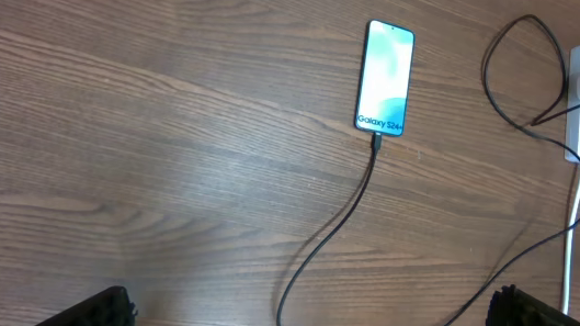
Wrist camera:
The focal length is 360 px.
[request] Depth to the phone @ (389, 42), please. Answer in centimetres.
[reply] 50.2 cm
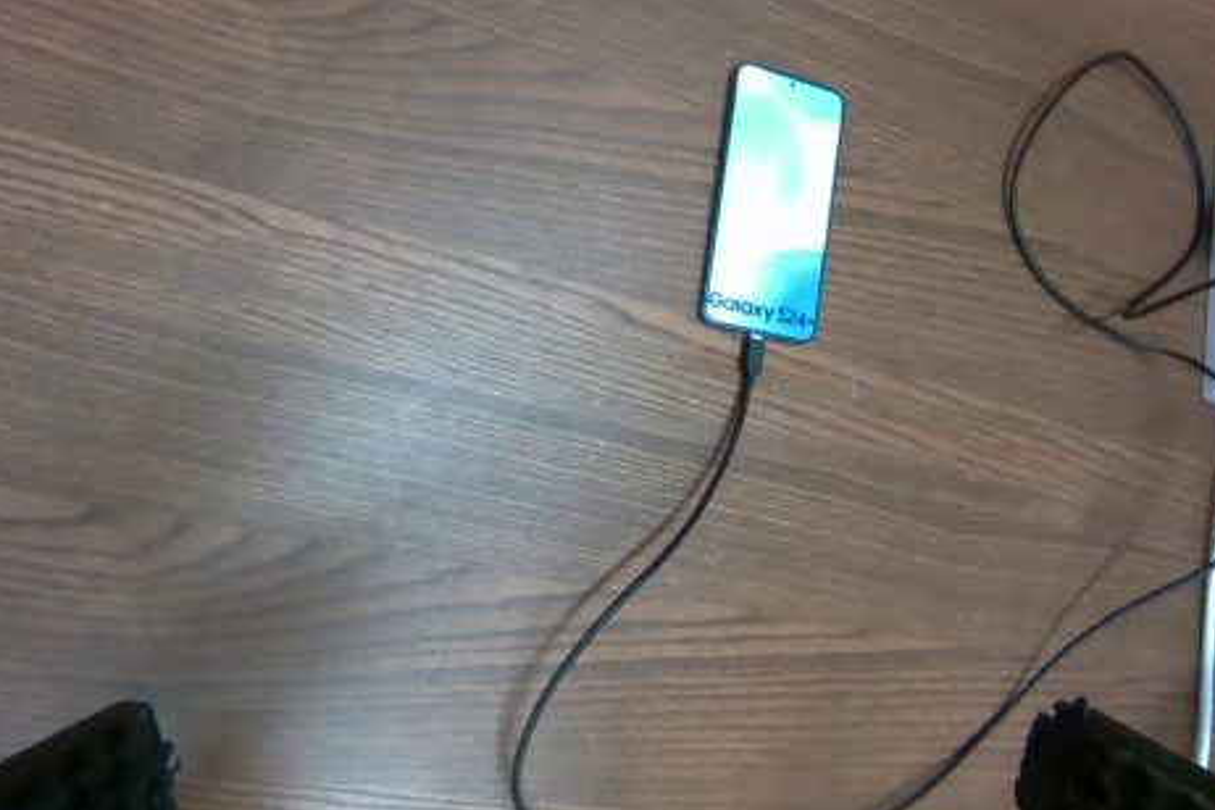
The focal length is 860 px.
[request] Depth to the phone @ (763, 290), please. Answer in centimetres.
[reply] 49.9 cm
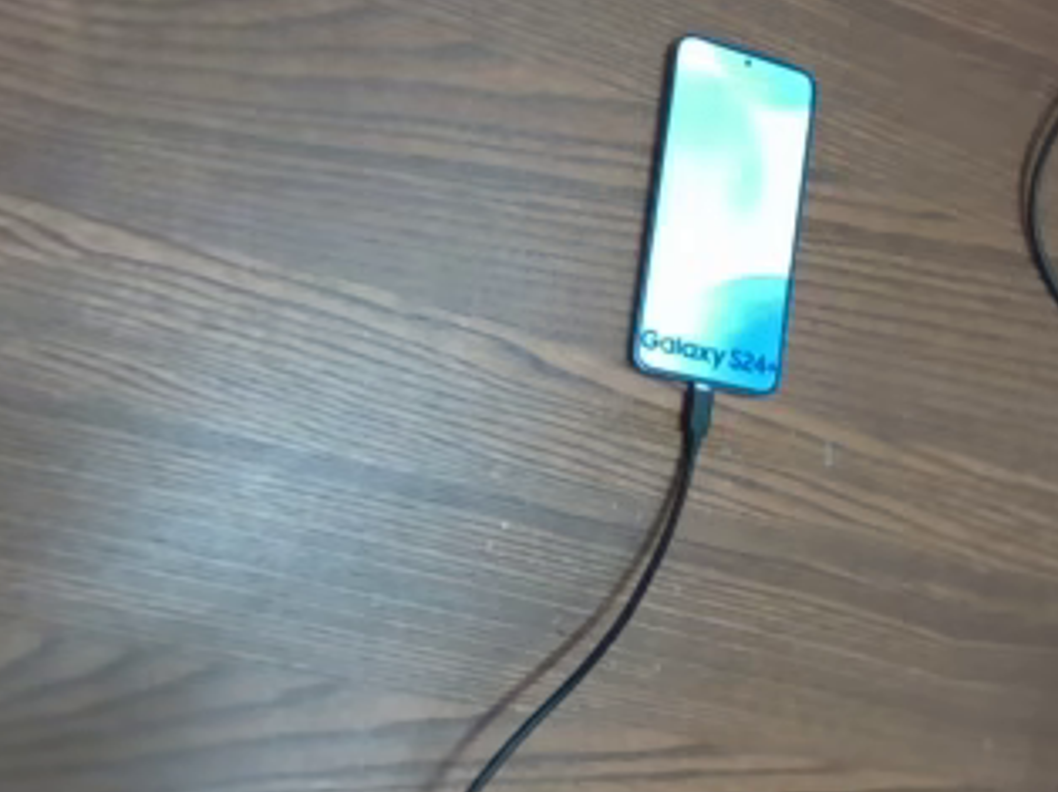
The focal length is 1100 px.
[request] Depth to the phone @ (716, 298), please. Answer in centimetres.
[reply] 49.8 cm
